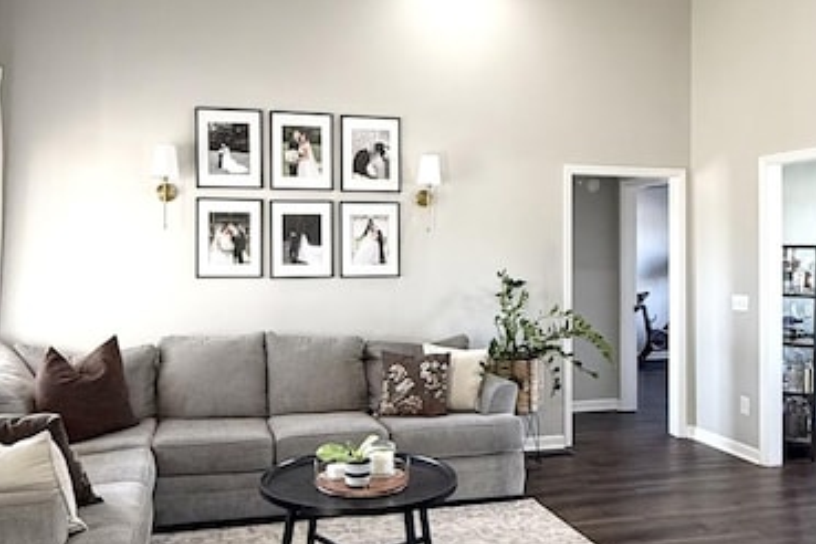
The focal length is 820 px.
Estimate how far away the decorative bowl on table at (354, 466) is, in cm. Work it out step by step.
Opposite edges: (313, 466), (406, 466)
True size ≈ 38.1 cm
Size in pixels = 406 − 313 = 93 px
Depth = focal length × true size ÷ size in pixels = 820 × 38.1 ÷ 93 = 335.9 cm
